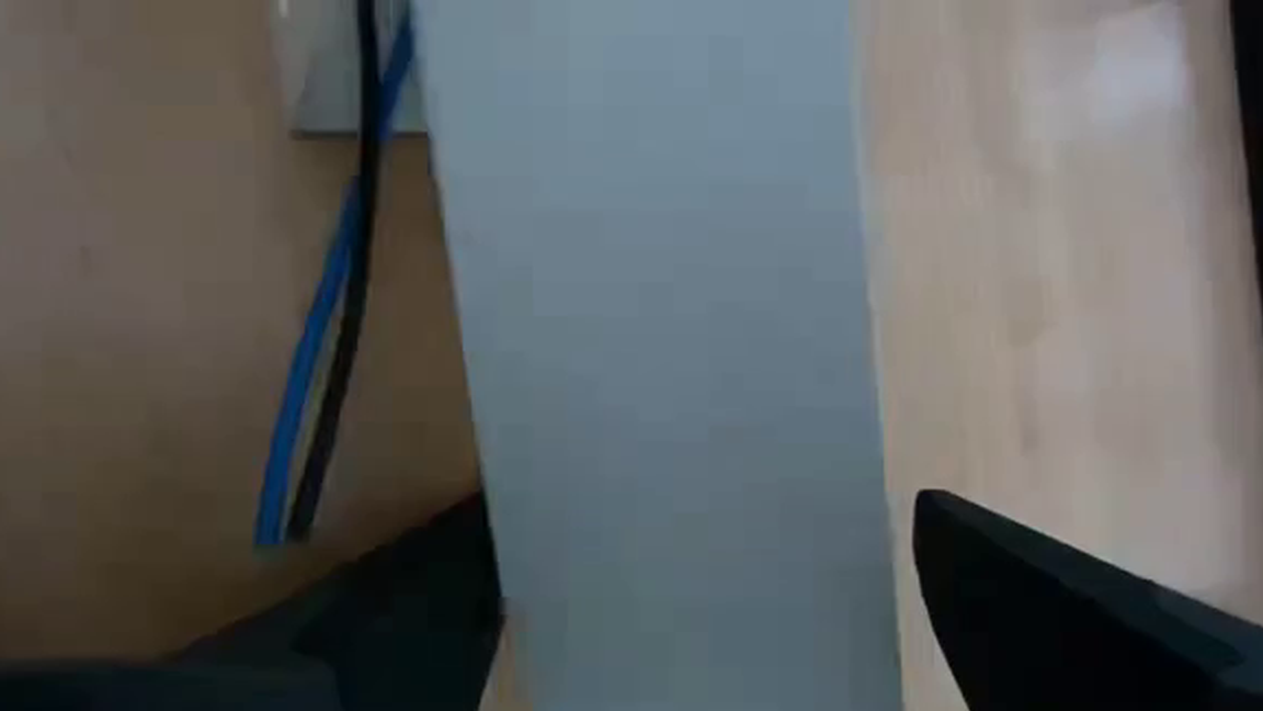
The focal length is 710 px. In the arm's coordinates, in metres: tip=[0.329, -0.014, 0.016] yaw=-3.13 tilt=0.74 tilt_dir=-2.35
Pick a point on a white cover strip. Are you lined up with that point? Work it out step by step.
White cover strip: at (661, 374)
Where the gripper would land if lowered vertically: (714, 519)
Error right in the picture ≈ -0.024 m
Error up in the picture ≈ 0.017 m
Picture right, in the arm's axes = (cos(yaw), sin(yaw)) = (cos(-3.13), sin(-3.13)) = (-1.000, -0.012)
Picture up, in the arm's axes = (-sin(yaw), cos(yaw)) = (0.012, -1.000)
Move = error right × picture right + error up × picture up = -0.024 × (-1.000, -0.012) + 0.017 × (0.012, -1.000) = (0.024, -0.017) m
New position = tip + move = (0.329, -0.014) + (0.024, -0.017) = (0.353, -0.031) m
Length of the move = √(0.024² + (-0.017)²) = 0.029 m
Lined up (within 0.02 m)? 0.029 ≥ 0.02, so no
